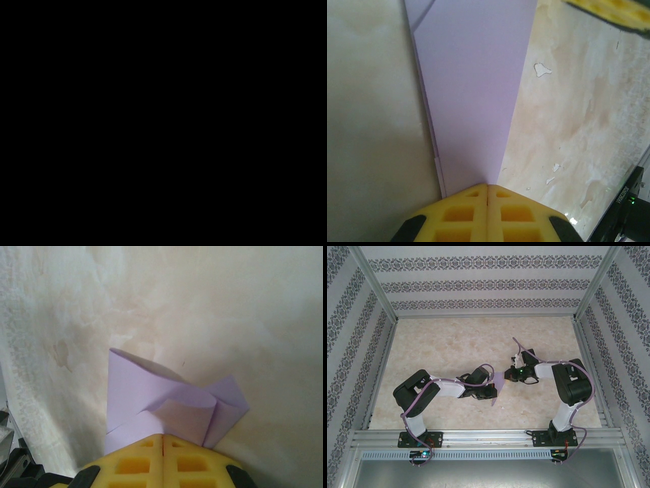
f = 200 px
Distance from the claw tips to the folded lilac paper seen at (473, 91) is estimated at 5.0 cm.
